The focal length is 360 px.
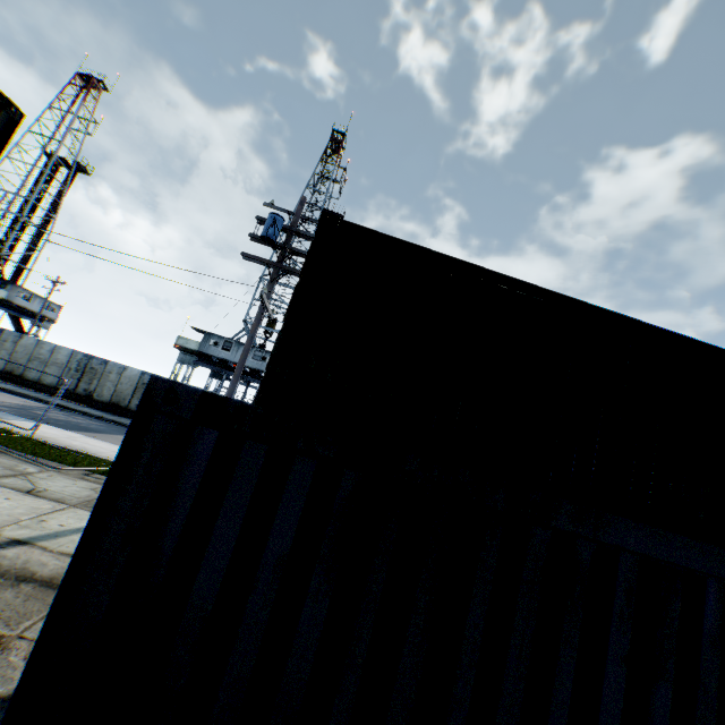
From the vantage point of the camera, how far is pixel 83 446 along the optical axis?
43.1 ft

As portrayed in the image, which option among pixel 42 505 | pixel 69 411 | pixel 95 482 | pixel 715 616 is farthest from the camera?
pixel 69 411

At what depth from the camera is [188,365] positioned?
3120cm

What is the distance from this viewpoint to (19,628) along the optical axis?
4.00 metres

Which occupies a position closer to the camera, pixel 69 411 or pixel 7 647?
pixel 7 647

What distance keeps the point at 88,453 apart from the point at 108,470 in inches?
85.5

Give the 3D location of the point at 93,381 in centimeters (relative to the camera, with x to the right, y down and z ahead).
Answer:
(-1888, 131, 2544)

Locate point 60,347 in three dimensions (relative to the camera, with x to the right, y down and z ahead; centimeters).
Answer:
(-2131, -108, 2559)

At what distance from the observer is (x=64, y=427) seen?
16516 millimetres

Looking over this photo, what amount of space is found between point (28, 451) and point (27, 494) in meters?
4.02

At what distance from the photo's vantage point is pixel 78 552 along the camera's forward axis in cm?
185

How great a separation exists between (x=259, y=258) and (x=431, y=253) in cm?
714

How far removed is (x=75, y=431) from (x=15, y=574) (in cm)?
1437

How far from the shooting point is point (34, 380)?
2500cm

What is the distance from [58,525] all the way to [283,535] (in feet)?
23.6

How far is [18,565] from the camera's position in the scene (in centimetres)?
510

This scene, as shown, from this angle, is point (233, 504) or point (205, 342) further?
point (205, 342)

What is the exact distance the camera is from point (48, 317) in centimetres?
4141

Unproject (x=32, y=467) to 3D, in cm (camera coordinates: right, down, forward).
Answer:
(-849, 269, 932)

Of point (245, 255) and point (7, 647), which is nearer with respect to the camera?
point (7, 647)

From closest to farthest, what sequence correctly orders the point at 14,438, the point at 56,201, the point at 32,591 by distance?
the point at 32,591
the point at 14,438
the point at 56,201

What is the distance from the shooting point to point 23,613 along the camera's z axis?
4.23 metres

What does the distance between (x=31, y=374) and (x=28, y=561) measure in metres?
26.8
